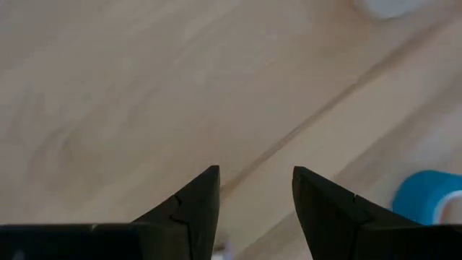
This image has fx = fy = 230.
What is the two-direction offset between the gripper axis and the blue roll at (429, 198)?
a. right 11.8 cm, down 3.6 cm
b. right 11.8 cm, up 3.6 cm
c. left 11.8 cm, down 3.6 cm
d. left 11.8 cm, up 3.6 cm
a.

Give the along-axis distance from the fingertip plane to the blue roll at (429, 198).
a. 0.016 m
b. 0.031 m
b.

